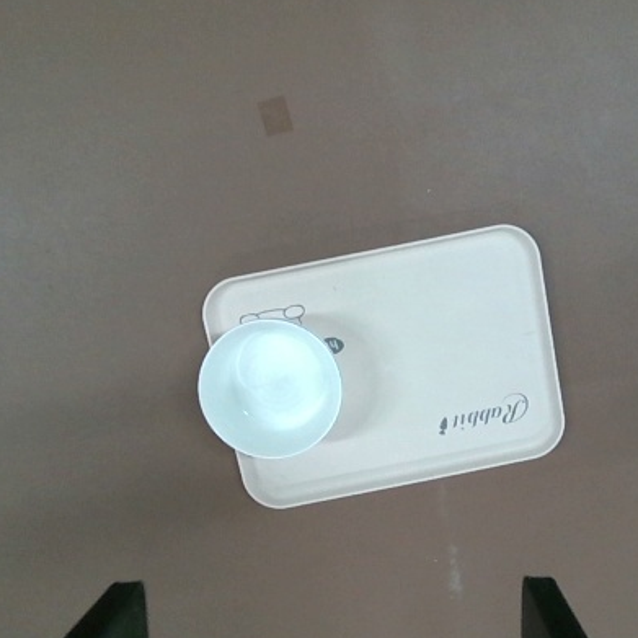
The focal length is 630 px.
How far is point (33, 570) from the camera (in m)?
0.61
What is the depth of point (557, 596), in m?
0.14
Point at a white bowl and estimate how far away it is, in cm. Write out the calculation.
Position in the image: (268, 377)
Endpoints: (198, 389), (340, 389)
Apparent size = 340 - 198 = 142 px
Physical size ~ 11.9 cm
Distance from the camera = focal length * physical size / apparent size = 630 * 11.9 / 142 = 52.8 cm
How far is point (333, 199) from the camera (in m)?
0.56
